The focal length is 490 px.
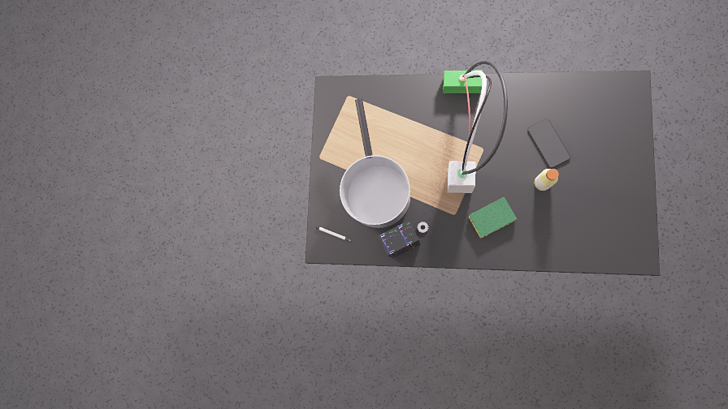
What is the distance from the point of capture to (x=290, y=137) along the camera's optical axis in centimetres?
242.9

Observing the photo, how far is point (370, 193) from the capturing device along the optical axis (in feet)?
4.957

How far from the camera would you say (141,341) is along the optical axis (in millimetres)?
2375

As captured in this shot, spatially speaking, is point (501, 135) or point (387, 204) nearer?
point (501, 135)

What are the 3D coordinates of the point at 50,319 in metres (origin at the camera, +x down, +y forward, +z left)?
(0.571, 2.454, 1.556)

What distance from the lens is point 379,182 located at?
1.512 meters

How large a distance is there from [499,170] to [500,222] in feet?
0.533

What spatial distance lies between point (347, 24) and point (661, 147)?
157.3cm

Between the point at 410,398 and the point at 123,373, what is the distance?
137.2 cm

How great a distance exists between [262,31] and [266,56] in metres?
0.140

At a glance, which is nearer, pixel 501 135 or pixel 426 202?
pixel 501 135

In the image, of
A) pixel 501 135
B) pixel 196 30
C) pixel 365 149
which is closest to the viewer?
pixel 501 135

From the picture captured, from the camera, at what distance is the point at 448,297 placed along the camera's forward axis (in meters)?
2.215

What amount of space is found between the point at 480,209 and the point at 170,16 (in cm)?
207.4

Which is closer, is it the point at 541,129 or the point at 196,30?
the point at 541,129

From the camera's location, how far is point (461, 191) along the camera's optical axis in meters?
1.447

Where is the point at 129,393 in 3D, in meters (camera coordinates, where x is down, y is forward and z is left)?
(0.896, 2.344, 1.112)

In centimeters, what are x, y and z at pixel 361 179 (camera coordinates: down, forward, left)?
(-7.6, 152.2, 0.9)

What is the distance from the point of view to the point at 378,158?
56.47 inches

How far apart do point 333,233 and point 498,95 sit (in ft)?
2.154

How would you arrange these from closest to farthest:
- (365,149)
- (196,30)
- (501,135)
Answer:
(501,135), (365,149), (196,30)

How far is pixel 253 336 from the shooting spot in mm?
2306

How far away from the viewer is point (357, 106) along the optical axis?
1415 millimetres
